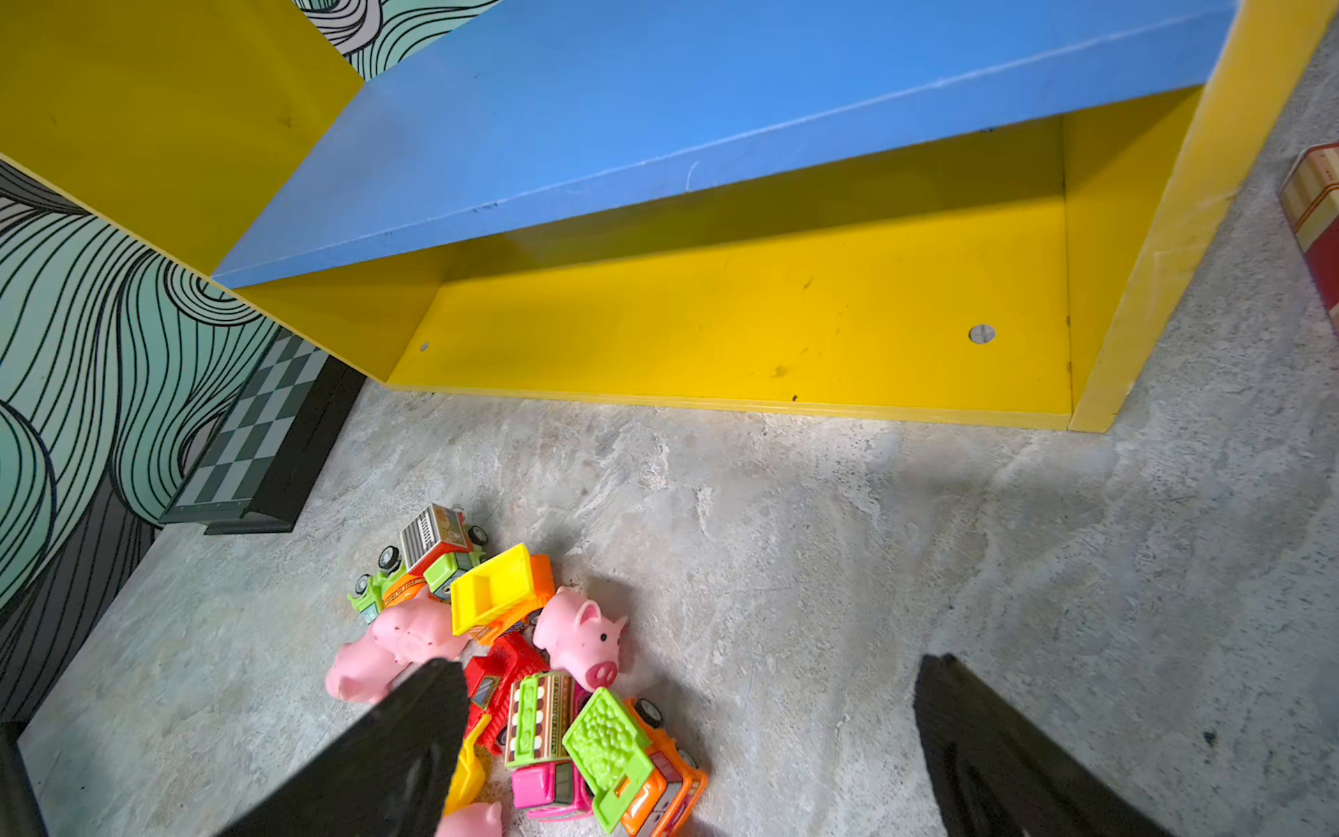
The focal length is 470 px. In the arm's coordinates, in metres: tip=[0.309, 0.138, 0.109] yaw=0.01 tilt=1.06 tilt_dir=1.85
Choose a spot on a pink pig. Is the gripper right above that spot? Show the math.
Pink pig: pixel (574, 632)
Where the gripper would land: (806, 697)
Gap right in the image: about -0.091 m
Gap up in the image: about 0.022 m
Image right, in the arm's axes = (cos(yaw), sin(yaw)) = (cos(0.01), sin(0.01)) = (1.000, 0.010)
Image up, in the arm's axes = (-sin(yaw), cos(yaw)) = (-0.010, 1.000)
Move = gap right * image right + gap up * image up = -0.091 * (1.000, 0.010) + 0.022 * (-0.010, 1.000) = (-0.091, 0.021) m
Target = tip + move = (0.309, 0.138) + (-0.091, 0.021) = (0.218, 0.159) m
Distance to move = sqrt((-0.091)^2 + 0.021^2) = 0.093 m
Lined up (within 0.02 m)? 0.093 >= 0.02, so no
